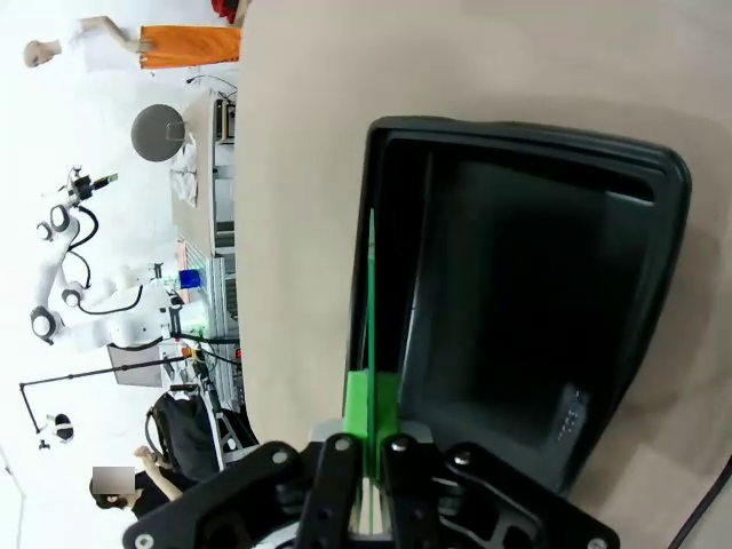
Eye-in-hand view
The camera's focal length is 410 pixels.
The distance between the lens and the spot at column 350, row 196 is 26.1 centimeters.
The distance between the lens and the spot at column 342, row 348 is 29.4 centimeters.
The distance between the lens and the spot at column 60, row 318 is 122.6 centimeters.
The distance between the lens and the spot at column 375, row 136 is 17.3 centimeters.
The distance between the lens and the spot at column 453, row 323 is 19.2 centimeters.
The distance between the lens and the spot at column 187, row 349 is 163.0 centimeters.
